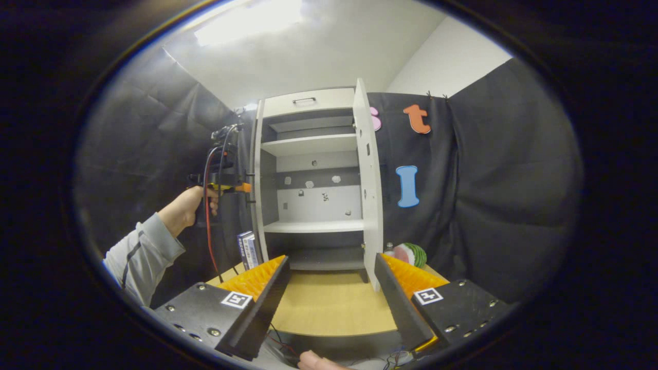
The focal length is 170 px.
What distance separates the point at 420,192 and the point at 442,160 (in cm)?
32.5

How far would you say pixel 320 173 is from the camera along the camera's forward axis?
1027mm

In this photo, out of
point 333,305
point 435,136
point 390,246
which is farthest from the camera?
point 435,136

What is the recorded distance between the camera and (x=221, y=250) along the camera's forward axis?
3.291 ft

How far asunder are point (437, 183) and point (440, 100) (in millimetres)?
843

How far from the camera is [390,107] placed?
109.9 cm

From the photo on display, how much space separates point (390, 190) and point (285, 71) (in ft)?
8.286

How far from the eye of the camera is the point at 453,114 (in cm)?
95.4

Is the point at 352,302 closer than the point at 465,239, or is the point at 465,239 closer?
the point at 352,302

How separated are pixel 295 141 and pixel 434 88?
5.541ft

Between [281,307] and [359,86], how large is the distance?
1.025 meters

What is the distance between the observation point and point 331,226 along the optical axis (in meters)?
0.764

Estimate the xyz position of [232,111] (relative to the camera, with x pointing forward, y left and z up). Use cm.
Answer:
(105.2, 80.7, 72.5)

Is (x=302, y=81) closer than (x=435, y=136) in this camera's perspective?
No

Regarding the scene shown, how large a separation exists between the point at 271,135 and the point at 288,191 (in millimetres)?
415

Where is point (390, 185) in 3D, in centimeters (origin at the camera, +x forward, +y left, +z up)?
(107.5, -41.5, 2.9)

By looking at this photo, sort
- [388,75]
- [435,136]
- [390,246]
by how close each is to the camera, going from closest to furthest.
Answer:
[390,246], [435,136], [388,75]

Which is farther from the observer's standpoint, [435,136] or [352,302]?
[435,136]

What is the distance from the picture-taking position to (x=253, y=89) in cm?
216.7

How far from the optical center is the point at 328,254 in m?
0.937

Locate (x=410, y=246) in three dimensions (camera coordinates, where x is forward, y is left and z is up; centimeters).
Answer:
(85.9, -48.8, -39.7)

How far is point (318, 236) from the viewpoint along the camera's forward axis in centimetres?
107.1

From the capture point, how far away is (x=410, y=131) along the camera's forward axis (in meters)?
1.058
